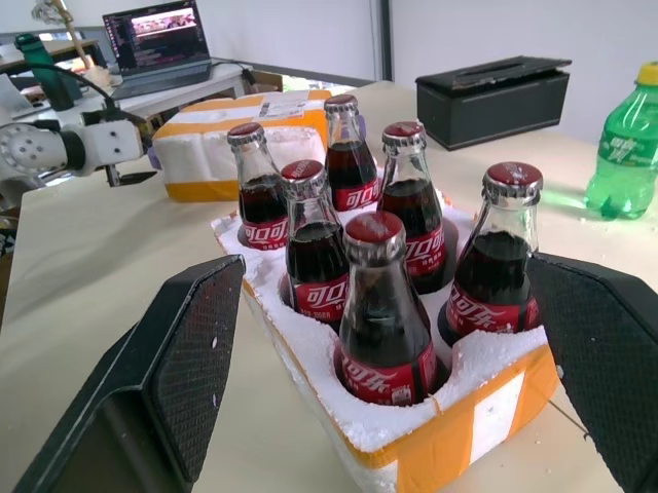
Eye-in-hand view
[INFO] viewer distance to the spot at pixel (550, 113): 0.65 meters
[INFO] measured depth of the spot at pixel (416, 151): 0.25 meters
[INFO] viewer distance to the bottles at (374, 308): 0.19 meters
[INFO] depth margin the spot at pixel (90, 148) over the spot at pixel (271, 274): 0.17 meters
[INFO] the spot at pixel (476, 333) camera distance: 0.22 meters
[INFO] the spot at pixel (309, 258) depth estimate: 0.25 meters
